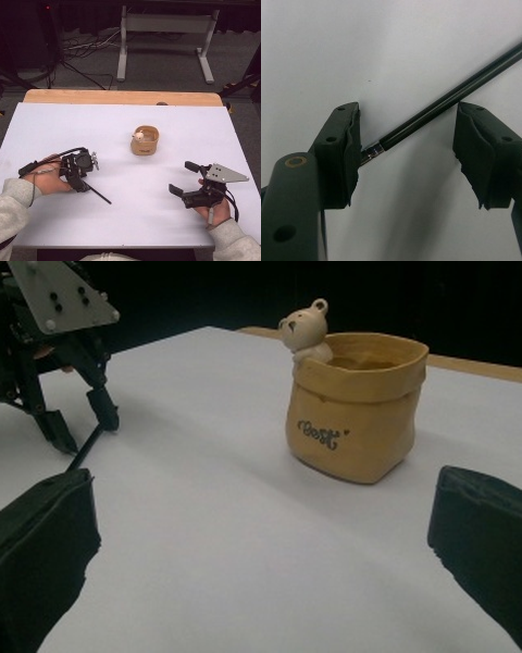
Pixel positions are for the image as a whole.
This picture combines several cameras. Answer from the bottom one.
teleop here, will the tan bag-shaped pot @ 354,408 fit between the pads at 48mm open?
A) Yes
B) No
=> B) No
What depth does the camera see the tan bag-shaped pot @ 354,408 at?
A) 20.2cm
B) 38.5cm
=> A) 20.2cm
